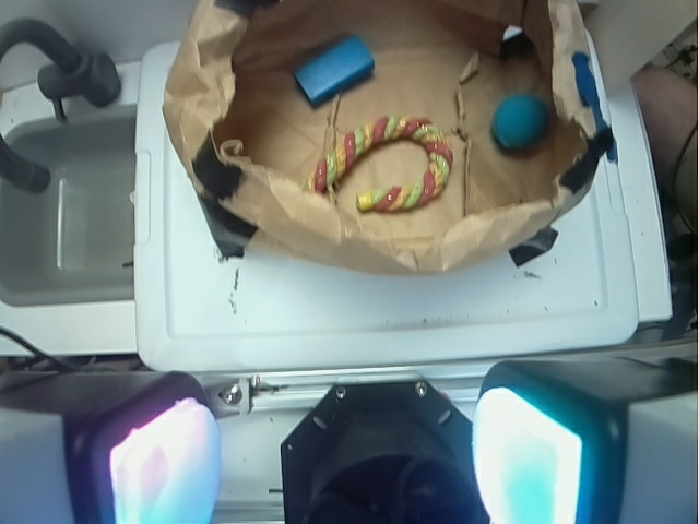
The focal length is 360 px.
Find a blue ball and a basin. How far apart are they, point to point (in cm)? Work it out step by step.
Blue ball: at (521, 121), depth ≈ 25.9 cm
Basin: at (71, 207), depth ≈ 36.2 cm
Difference in the image plane ≈ 41.6 cm
Depth difference = 36.2 − 25.9 = 10.3 cm
Straight-line distance = √(difference in the image plane² + depth difference²) = √(41.6² + 10.3²) = 42.9 cm
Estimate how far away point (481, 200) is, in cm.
27.8
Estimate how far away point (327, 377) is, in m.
0.28
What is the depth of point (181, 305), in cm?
28.6
